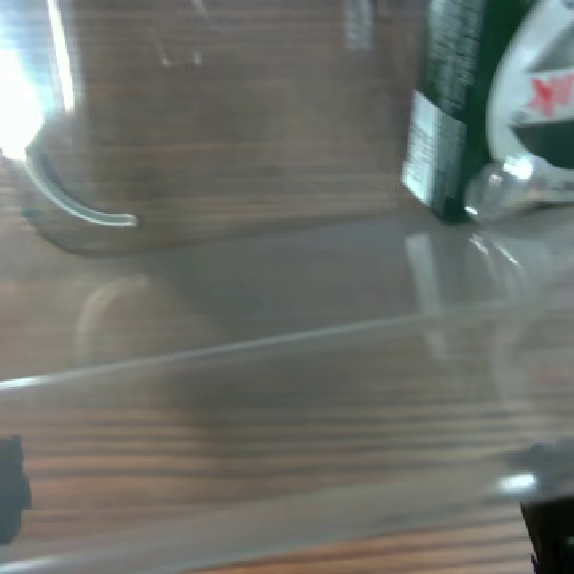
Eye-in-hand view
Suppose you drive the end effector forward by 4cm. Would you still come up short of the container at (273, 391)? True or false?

True.

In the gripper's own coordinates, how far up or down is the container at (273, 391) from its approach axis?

Down: 2.3cm.

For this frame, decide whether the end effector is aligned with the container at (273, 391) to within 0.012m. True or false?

False.

